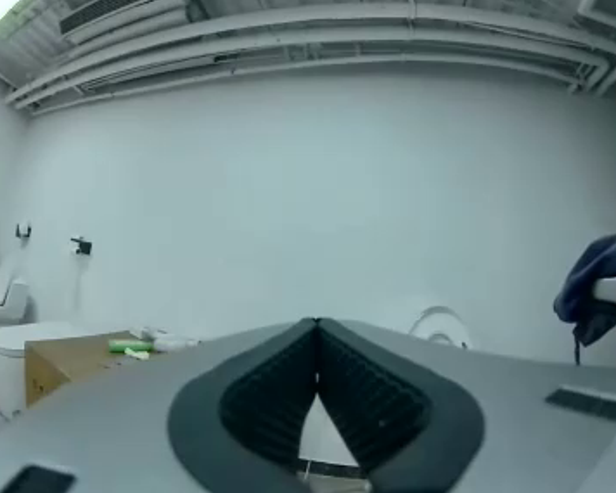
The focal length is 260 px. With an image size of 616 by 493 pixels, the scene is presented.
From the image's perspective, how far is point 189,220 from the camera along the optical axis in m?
1.582

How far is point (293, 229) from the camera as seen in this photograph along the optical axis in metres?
1.461

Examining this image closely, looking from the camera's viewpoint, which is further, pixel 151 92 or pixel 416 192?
pixel 151 92

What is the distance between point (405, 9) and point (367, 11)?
0.213 metres

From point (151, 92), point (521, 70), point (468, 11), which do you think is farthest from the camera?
point (151, 92)

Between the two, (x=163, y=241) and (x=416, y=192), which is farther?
(x=163, y=241)

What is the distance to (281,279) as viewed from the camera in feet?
4.714

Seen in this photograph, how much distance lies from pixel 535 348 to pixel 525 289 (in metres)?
0.341

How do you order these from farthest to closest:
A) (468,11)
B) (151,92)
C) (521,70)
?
(151,92)
(521,70)
(468,11)

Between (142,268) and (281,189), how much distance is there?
1.066 metres

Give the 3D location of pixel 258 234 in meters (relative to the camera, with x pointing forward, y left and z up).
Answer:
(1.491, 0.283, 0.065)

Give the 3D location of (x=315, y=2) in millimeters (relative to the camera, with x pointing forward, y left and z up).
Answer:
(1272, -48, 1616)

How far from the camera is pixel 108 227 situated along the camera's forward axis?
169.4cm

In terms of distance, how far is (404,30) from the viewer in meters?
1.128

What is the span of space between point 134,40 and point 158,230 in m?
1.391

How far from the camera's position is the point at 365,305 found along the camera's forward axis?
134.8 cm

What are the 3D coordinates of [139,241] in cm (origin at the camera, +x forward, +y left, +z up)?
(162.9, 115.0, -0.2)

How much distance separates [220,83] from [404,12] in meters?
1.396

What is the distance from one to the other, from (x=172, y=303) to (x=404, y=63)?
2221mm

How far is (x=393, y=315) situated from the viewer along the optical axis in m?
1.320

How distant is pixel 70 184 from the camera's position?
1844 millimetres

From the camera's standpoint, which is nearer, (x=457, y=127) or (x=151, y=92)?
(x=457, y=127)

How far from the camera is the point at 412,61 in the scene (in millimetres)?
1455
